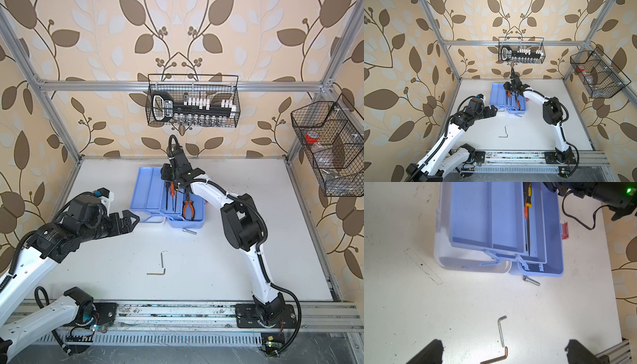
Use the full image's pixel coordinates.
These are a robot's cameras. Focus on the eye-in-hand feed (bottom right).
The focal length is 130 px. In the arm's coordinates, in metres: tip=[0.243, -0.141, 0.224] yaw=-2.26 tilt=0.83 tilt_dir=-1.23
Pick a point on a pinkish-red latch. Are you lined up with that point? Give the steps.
Pinkish-red latch: at (564, 230)
Going straight down, the gripper lands at: (455, 319)
Error right in the picture: about 0.277 m
Error up in the picture: about 0.228 m
Picture right, in the arm's axes = (cos(yaw), sin(yaw)) = (cos(-2.26), sin(-2.26)) = (-0.636, -0.772)
Picture up, in the arm's axes = (-sin(yaw), cos(yaw)) = (0.772, -0.636)
Move = error right * picture right + error up * picture up = 0.277 * (-0.636, -0.772) + 0.228 * (0.772, -0.636) = (0.000, -0.359) m
Target = tip + move = (0.243, -0.141) + (0.000, -0.359) = (0.243, -0.500) m
Length of the move = sqrt(0.000^2 + (-0.359)^2) = 0.359 m
Lined up (within 0.02 m)? 0.359 >= 0.02, so no
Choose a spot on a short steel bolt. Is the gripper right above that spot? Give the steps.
Short steel bolt: at (531, 281)
Going straight down, the gripper lands at: (455, 319)
Error right in the picture: about 0.206 m
Error up in the picture: about 0.092 m
Picture right, in the arm's axes = (cos(yaw), sin(yaw)) = (cos(-2.26), sin(-2.26)) = (-0.636, -0.772)
Picture up, in the arm's axes = (-sin(yaw), cos(yaw)) = (0.772, -0.636)
Move = error right * picture right + error up * picture up = 0.206 * (-0.636, -0.772) + 0.092 * (0.772, -0.636) = (-0.060, -0.218) m
Target = tip + move = (0.243, -0.141) + (-0.060, -0.218) = (0.183, -0.359) m
Length of the move = sqrt((-0.060)^2 + (-0.218)^2) = 0.226 m
Lined up (within 0.02 m)? 0.226 >= 0.02, so no
